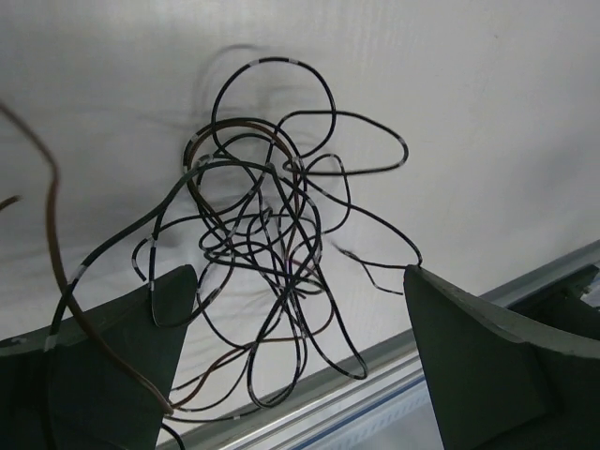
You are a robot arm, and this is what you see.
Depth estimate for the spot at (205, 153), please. around 14.0cm
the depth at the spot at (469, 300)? around 10.1cm
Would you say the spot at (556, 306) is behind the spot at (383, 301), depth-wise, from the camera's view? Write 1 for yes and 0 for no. 1
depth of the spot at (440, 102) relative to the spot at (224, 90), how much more around 5.8cm
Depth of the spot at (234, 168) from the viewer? around 15.0cm
